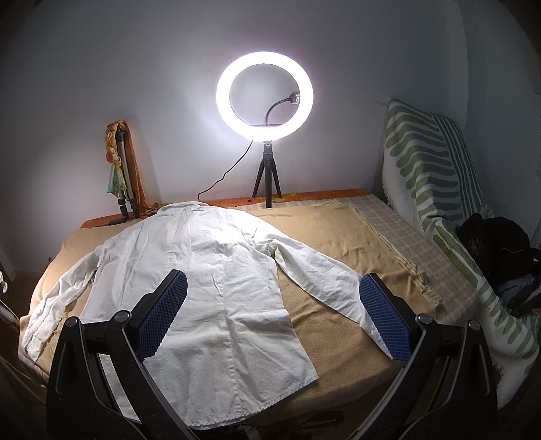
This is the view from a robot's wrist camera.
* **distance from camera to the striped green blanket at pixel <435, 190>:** 554 mm
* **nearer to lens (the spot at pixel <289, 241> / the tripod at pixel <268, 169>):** the spot at pixel <289, 241>
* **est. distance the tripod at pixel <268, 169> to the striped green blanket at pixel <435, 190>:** 579 mm
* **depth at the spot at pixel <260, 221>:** 566 mm
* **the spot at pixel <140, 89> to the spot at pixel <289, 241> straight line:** 620 mm
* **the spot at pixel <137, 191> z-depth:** 574 mm
